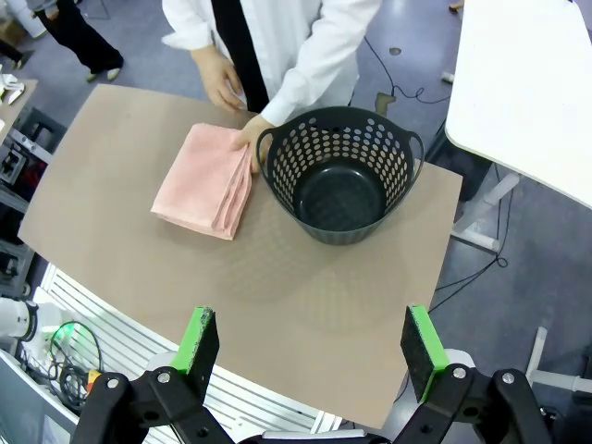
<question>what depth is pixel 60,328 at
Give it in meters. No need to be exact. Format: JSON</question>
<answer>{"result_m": 0.84}</answer>
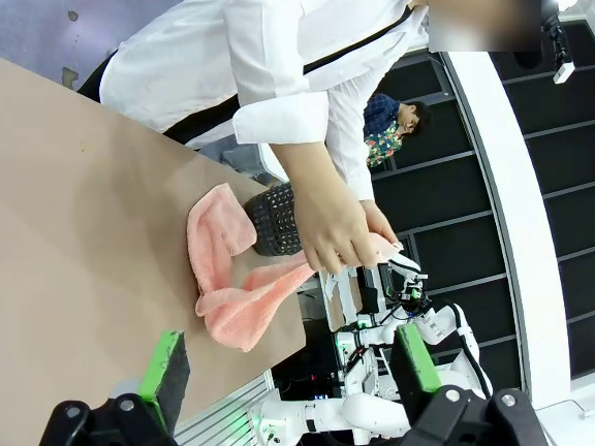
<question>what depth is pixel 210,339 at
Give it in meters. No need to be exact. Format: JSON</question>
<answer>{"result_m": 0.77}</answer>
